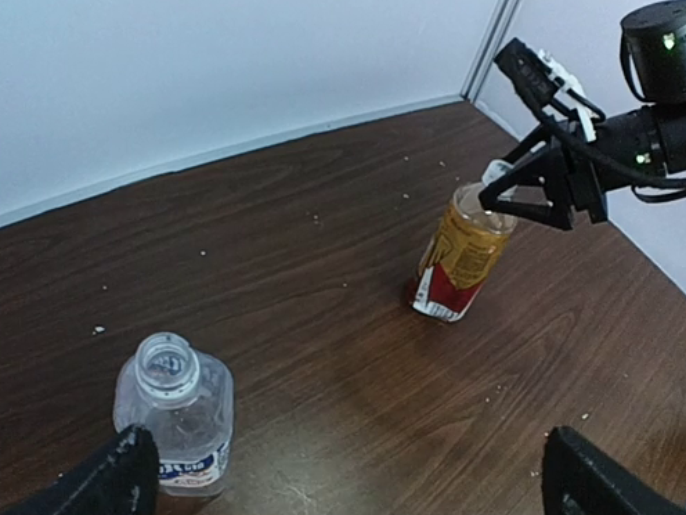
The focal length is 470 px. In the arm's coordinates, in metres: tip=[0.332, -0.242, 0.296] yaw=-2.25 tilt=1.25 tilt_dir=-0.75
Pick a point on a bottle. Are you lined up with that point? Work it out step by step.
Bottle: at (174, 391)
Where the gripper would land if lowered vertically: below the picture
Error right in the picture: about -0.060 m
Error up in the picture: about 0.057 m
Picture right, in the arm's axes = (cos(yaw), sin(yaw)) = (cos(-2.25), sin(-2.25)) = (-0.628, -0.778)
Picture up, in the arm's axes = (-sin(yaw), cos(yaw)) = (0.778, -0.628)
Move = error right * picture right + error up * picture up = -0.060 * (-0.628, -0.778) + 0.057 * (0.778, -0.628) = (0.082, 0.011) m
Target = tip + move = (0.332, -0.242) + (0.082, 0.011) = (0.414, -0.231) m
Length of the move = sqrt(0.082^2 + 0.011^2) = 0.083 m
Lined up (within 0.02 m)? 0.083 >= 0.02, so no
